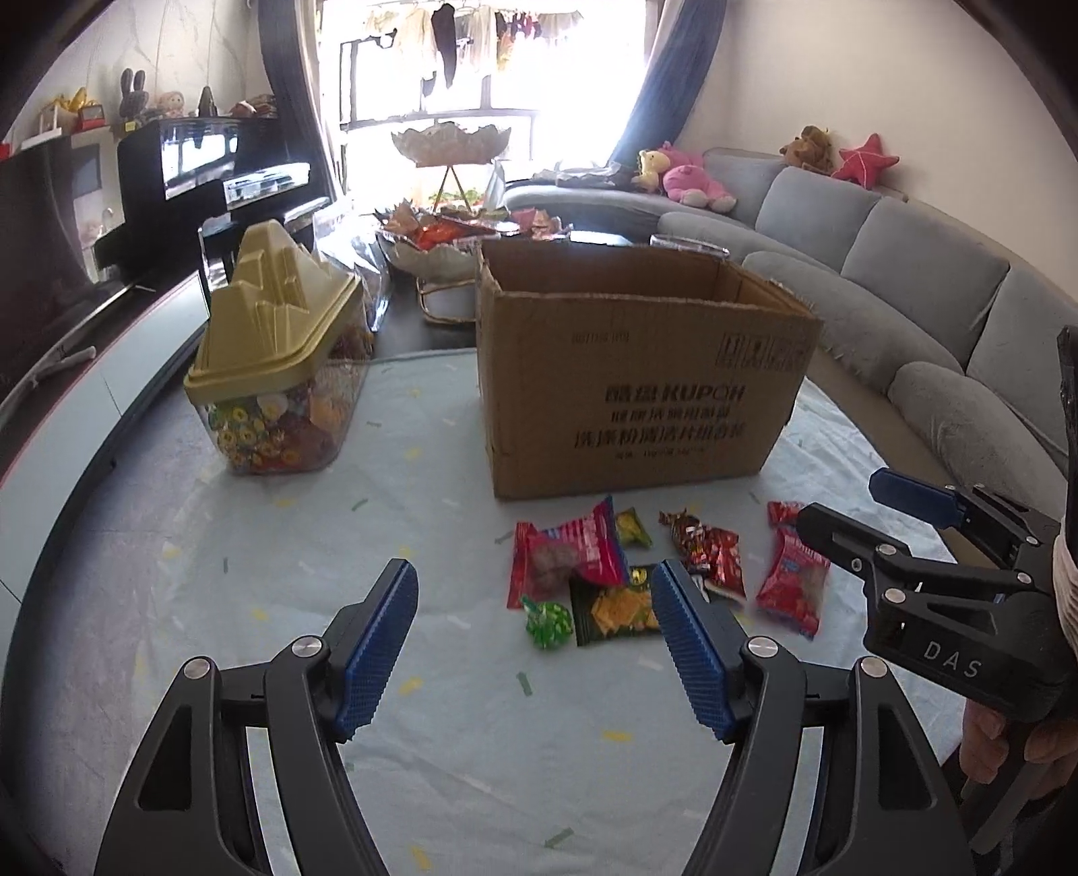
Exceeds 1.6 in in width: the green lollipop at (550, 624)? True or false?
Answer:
false
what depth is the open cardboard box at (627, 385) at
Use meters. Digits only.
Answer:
0.24
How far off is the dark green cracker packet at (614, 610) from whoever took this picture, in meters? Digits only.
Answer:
0.22
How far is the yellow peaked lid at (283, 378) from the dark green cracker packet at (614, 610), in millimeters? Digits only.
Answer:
263
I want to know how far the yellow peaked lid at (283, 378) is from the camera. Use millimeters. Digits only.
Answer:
247
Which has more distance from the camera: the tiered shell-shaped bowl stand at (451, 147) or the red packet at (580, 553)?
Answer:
tiered shell-shaped bowl stand
